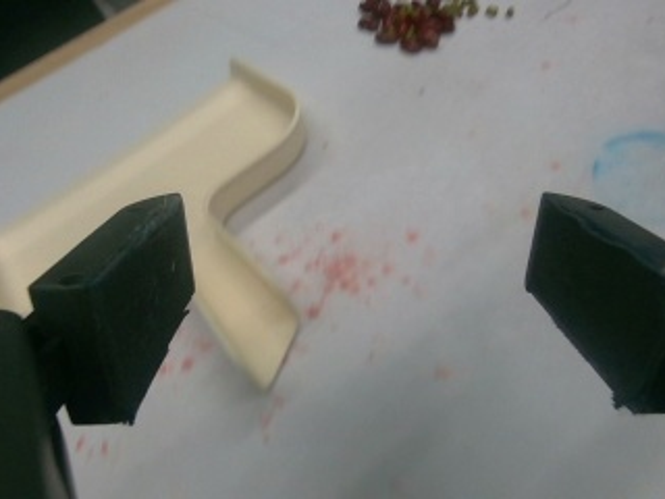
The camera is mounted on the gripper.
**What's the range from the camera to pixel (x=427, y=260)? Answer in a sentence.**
Pixel (x=427, y=260) lies at roughly 0.177 m from the camera.

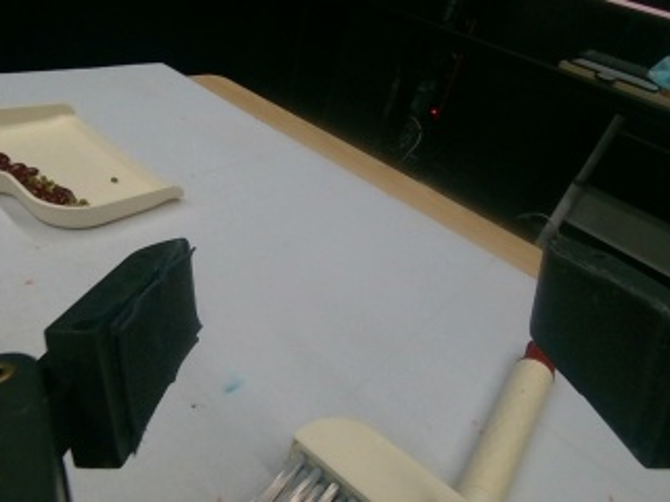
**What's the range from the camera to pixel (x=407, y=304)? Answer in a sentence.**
Pixel (x=407, y=304) lies at roughly 0.331 m from the camera.

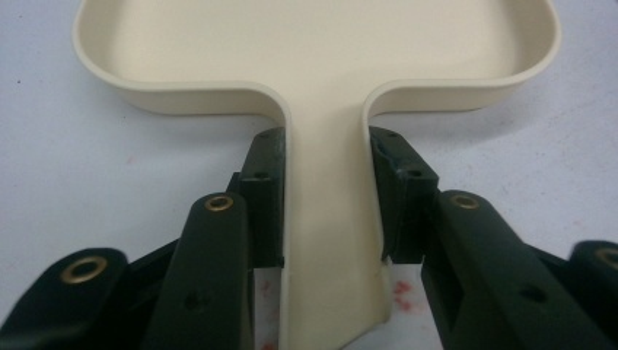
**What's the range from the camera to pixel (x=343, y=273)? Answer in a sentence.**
Pixel (x=343, y=273) lies at roughly 0.092 m from the camera.

